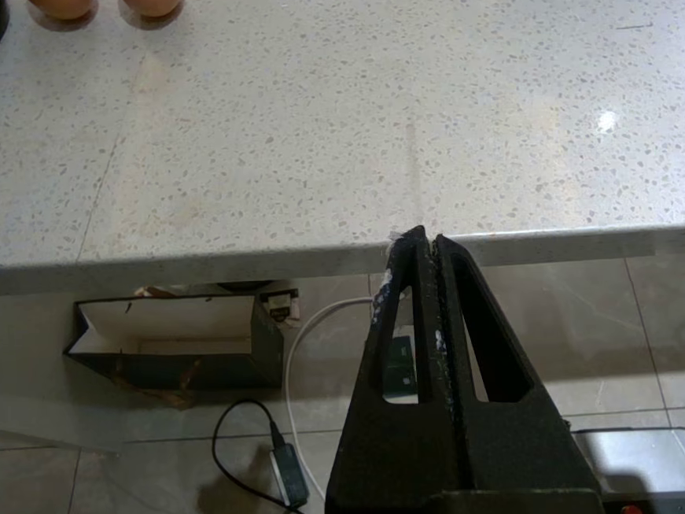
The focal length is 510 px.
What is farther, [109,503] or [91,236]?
[109,503]

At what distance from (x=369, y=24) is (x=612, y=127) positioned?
0.560 feet

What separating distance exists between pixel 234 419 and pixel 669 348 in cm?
94.2

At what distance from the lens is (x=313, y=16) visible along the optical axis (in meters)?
0.351

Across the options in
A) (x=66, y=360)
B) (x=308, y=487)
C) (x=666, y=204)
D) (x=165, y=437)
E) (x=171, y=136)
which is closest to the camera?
(x=666, y=204)

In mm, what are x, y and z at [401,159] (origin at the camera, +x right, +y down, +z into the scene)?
(35, -57, 296)

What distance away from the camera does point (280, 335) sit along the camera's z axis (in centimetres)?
111.0

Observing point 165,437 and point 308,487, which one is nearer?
point 308,487

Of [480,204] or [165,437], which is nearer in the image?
[480,204]

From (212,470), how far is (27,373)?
15.69 inches

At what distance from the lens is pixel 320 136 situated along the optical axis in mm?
307

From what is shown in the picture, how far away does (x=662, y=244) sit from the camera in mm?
280

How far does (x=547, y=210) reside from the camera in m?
0.274

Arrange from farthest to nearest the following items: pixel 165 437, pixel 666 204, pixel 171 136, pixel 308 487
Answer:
pixel 165 437 > pixel 308 487 > pixel 171 136 > pixel 666 204

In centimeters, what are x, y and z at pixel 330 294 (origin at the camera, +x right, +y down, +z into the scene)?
(-2.4, 8.6, 117.7)

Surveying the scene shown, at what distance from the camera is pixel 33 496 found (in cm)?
105.0

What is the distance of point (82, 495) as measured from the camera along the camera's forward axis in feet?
3.408

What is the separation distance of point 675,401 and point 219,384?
0.938 m

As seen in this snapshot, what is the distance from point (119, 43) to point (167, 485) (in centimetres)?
92.1

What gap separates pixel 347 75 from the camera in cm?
32.7

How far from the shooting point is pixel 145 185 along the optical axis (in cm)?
30.2

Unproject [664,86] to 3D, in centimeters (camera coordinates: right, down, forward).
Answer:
(20.2, -10.7, 30.6)

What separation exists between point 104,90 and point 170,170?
79 mm
